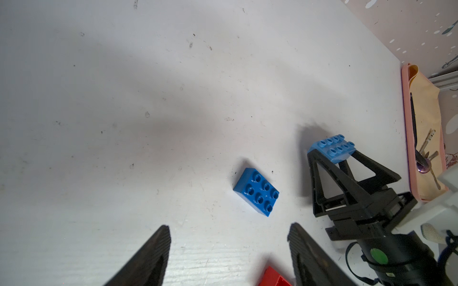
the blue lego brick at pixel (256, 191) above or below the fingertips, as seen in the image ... Above.
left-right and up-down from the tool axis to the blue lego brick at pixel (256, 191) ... Right: 0.033 m, down: 0.045 m.
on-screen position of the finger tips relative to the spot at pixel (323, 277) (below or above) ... Above.
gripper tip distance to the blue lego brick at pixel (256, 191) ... 0.095 m.
